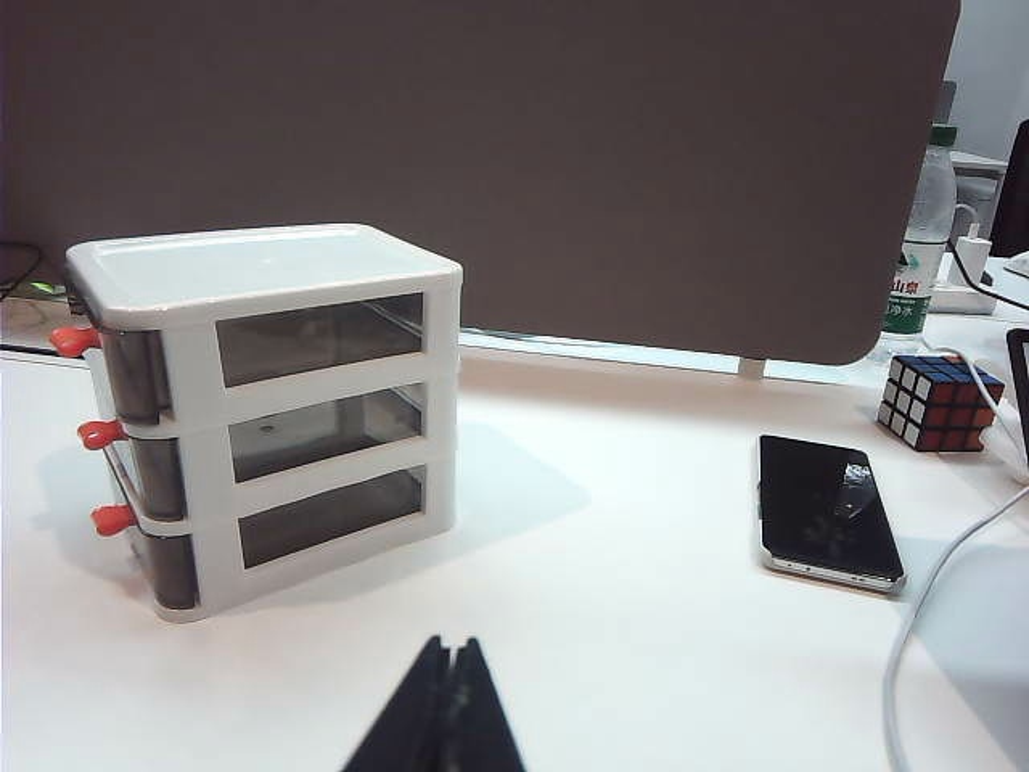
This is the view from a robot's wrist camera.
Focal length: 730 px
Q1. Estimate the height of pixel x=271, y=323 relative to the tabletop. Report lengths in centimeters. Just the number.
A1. 14.0

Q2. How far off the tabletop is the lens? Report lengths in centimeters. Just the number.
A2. 24.9

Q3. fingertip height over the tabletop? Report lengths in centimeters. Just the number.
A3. 17.7

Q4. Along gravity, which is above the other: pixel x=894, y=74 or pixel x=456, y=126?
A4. pixel x=894, y=74

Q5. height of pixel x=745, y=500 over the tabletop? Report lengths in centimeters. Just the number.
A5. 0.0

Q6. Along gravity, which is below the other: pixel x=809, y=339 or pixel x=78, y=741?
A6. pixel x=78, y=741

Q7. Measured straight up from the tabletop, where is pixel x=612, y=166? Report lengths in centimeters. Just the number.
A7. 17.9

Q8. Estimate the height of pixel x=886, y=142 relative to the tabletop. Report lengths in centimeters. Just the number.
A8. 21.0

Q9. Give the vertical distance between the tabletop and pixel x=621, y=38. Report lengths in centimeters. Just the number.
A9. 27.5

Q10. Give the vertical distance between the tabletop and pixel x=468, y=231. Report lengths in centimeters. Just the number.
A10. 11.5

